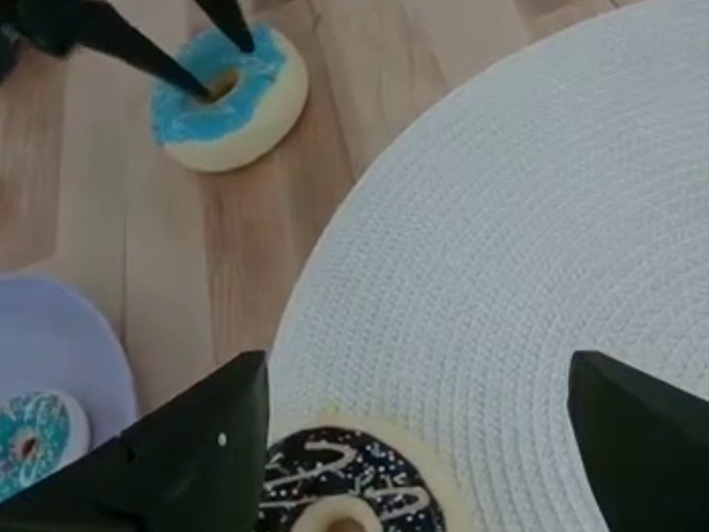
**How far is the point at column 47, row 508 from me, looking through this camera (centimetres)? Roughly is fine. Reply in plain English.**
Looks like 6 cm.

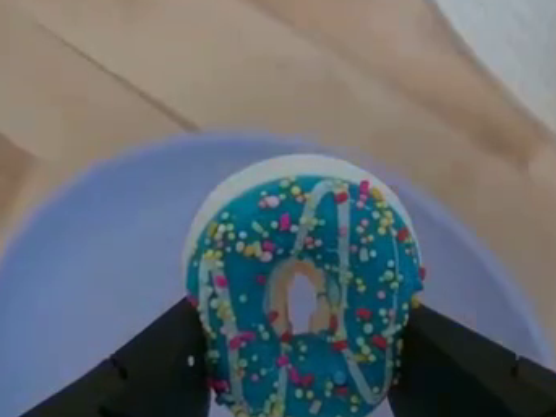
**How far is the point at column 230, row 195 from me, looking through this camera (centimetres)? Roughly is fine. Reply in plain English.**
Looks like 9 cm.

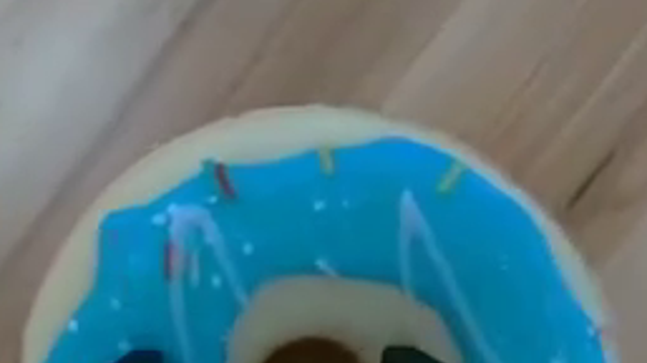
**How far is the blue-iced donut at column 331, row 270 from me, looking through this camera (centimetres)? Roughly is fine. Reply in plain English.**
Looks like 10 cm.

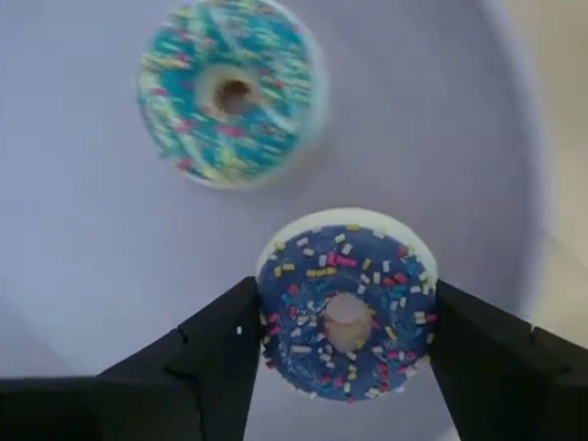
**How far is the dark blue sprinkled donut at column 345, row 306 from me, looking through this camera (centimetres)? Roughly is fine. Reply in plain English.**
Looks like 9 cm.

